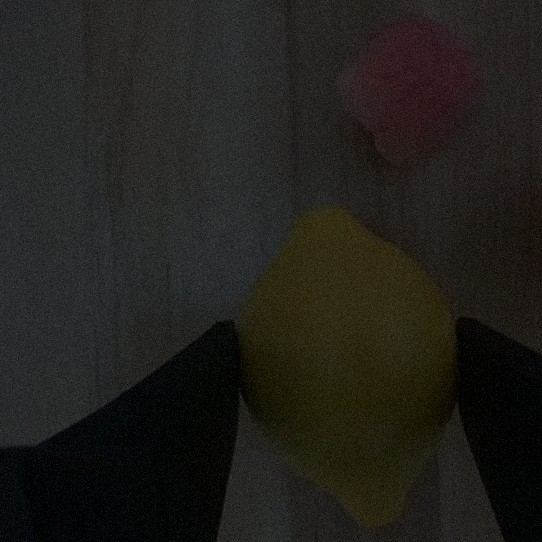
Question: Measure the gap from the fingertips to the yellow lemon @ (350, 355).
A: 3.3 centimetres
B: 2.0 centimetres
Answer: B

